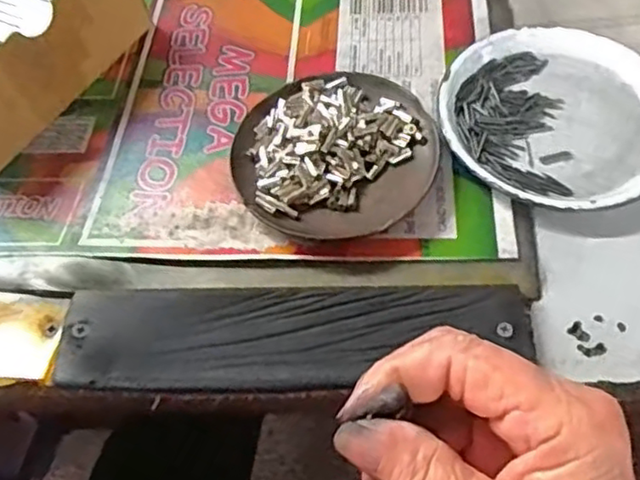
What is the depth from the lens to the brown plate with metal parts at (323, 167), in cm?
37.7
